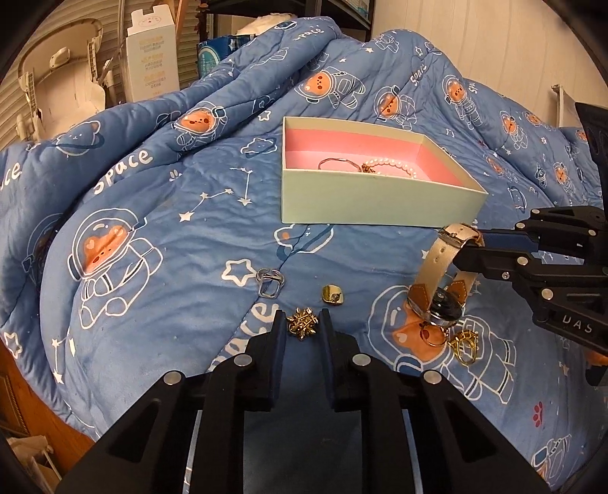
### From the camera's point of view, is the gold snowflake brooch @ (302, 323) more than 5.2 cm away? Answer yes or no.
Yes

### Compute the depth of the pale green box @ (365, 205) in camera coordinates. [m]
Around 0.18 m.

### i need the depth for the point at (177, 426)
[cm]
Roughly 5 cm from the viewpoint.

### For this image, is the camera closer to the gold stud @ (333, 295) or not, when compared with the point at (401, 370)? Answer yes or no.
No

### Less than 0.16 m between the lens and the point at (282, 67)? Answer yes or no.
No

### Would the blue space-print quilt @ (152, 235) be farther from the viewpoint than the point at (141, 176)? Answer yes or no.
No

